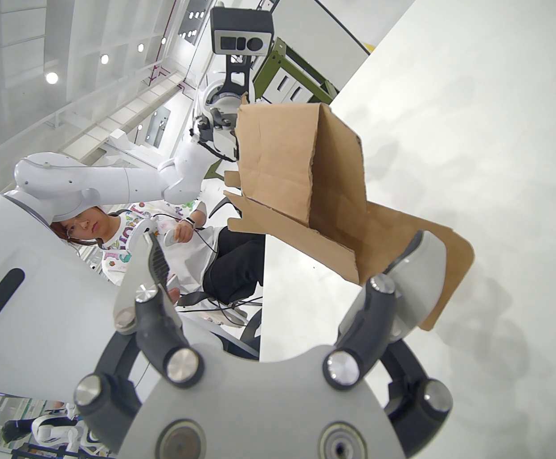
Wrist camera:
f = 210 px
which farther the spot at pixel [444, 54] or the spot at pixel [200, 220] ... spot at pixel [200, 220]
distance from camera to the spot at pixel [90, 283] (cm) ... 37.1
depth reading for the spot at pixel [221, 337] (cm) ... 61.7
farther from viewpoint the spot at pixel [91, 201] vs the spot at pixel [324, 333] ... spot at pixel [91, 201]
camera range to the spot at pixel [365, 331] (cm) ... 7.1
